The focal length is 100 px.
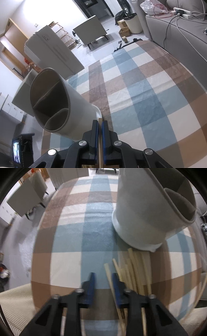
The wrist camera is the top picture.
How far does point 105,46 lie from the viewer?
144.6 cm

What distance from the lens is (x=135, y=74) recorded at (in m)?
0.30

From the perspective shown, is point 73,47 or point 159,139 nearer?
point 159,139

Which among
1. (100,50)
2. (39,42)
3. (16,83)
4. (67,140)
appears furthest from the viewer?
(16,83)

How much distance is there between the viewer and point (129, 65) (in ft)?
1.12

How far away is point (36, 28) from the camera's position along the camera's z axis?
2035 mm

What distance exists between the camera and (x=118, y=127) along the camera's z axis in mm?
217

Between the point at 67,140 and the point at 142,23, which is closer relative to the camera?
the point at 67,140

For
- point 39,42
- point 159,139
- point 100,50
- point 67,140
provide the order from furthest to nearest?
point 100,50 → point 39,42 → point 67,140 → point 159,139

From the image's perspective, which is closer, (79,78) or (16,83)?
(79,78)

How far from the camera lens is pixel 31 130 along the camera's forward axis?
1.05 m

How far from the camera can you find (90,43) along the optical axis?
1.79 meters

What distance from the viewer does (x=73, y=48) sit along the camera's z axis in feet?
7.93

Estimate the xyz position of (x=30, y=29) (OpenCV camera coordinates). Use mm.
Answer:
(-2030, -1670, 1990)

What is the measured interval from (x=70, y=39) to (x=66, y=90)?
270.1 cm

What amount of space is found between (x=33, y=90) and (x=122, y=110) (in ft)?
0.74

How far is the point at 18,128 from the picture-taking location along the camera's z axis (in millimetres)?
1353

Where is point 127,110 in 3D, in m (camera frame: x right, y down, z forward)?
(0.059, 0.065, 0.235)

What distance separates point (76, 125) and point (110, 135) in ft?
0.36

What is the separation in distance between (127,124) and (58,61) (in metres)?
0.89

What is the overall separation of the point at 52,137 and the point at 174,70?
46.7cm

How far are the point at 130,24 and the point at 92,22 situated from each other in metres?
0.58

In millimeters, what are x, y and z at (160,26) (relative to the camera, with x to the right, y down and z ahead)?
(419, -444, 566)
